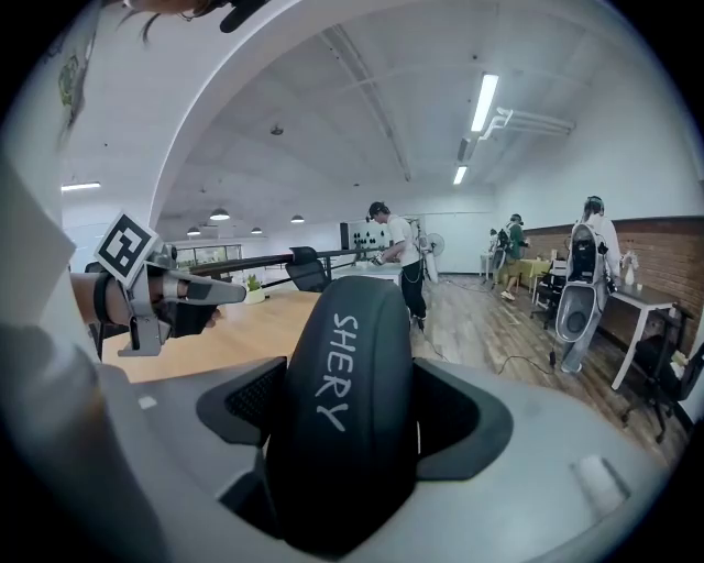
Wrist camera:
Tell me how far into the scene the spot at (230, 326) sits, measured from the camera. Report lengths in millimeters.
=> 600 mm
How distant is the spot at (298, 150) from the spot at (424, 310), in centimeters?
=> 444.2 cm
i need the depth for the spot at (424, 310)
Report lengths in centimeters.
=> 209.5 cm
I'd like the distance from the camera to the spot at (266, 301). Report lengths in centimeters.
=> 93.3 cm
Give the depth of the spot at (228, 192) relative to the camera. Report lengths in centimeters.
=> 432.7 cm
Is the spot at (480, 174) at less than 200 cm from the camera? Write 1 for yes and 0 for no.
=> 0
